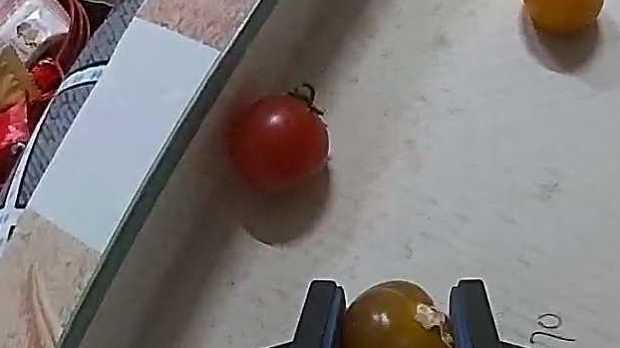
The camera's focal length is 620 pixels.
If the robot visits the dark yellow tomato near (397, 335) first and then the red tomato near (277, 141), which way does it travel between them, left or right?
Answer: left
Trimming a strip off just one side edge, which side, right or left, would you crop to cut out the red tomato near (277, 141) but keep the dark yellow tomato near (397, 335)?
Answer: left
